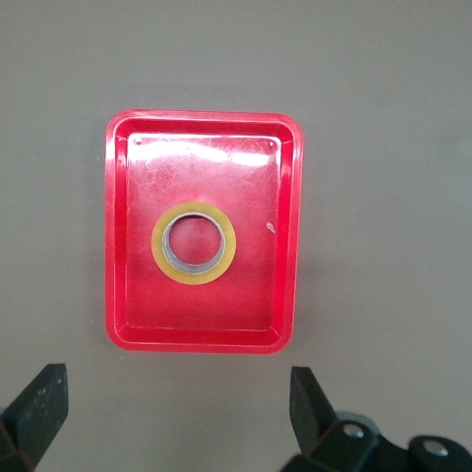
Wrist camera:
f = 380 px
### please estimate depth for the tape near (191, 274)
50.4 centimetres, roughly.

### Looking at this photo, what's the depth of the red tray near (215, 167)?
Roughly 53.9 centimetres from the viewpoint.

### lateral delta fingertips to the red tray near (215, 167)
Should be 2.5 centimetres to the right.

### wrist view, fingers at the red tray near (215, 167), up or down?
Should be up.

